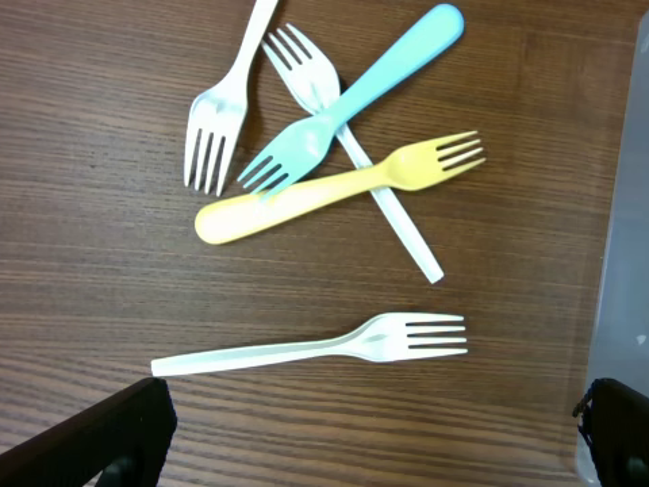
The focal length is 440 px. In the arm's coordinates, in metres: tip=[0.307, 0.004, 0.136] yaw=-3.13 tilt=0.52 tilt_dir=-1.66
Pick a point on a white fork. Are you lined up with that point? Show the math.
White fork: at (380, 342)
Spot straight below the gripper: (365, 322)
Error right in the picture ≈ 0.009 m
Error up in the picture ≈ -0.011 m
Picture right, in the arm's axes = (cos(yaw), sin(yaw)) = (cos(-3.13), sin(-3.13)) = (-1.000, -0.012)
Picture up, in the arm's axes = (-sin(yaw), cos(yaw)) = (0.012, -1.000)
Move = error right × picture right + error up × picture up = 0.009 × (-1.000, -0.012) + (-0.011) × (0.012, -1.000) = (-0.009, 0.011) m
Target = tip + move = (0.307, 0.004) + (-0.009, 0.011) = (0.298, 0.015) m
Length of the move = √((-0.009)² + 0.011²) = 0.014 m
Lined up (within 0.02 m)? 0.014 < 0.02, so yes
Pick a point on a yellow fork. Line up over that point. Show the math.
Yellow fork: at (237, 217)
Spot straight below the gripper: (365, 322)
Error right in the picture ≈ -0.068 m
Error up in the picture ≈ 0.056 m
Picture right, in the arm's axes = (cos(yaw), sin(yaw)) = (cos(-3.13), sin(-3.13)) = (-1.000, -0.012)
Picture up, in the arm's axes = (-sin(yaw), cos(yaw)) = (0.012, -1.000)
Move = error right × picture right + error up × picture up = -0.068 × (-1.000, -0.012) + 0.056 × (0.012, -1.000) = (0.069, -0.055) m
Target = tip + move = (0.307, 0.004) + (0.069, -0.055) = (0.376, -0.051) m
Length of the move = √(0.069² + (-0.055)²) = 0.088 m
Lined up already (within 0.02 m)? 0.088 ≥ 0.02, so no
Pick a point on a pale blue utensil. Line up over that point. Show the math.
Pale blue utensil: at (294, 153)
Spot straight below the gripper: (365, 322)
Error right in the picture ≈ -0.038 m
Error up in the picture ≈ 0.089 m
Picture right, in the arm's axes = (cos(yaw), sin(yaw)) = (cos(-3.13), sin(-3.13)) = (-1.000, -0.012)
Picture up, in the arm's axes = (-sin(yaw), cos(yaw)) = (0.012, -1.000)
Move = error right × picture right + error up × picture up = -0.038 × (-1.000, -0.012) + 0.089 × (0.012, -1.000) = (0.039, -0.089) m
Target = tip + move = (0.307, 0.004) + (0.039, -0.089) = (0.346, -0.085) m
Length of the move = √(0.039² + (-0.089)²) = 0.097 m
Lined up already (within 0.02 m)? 0.097 ≥ 0.02, so no
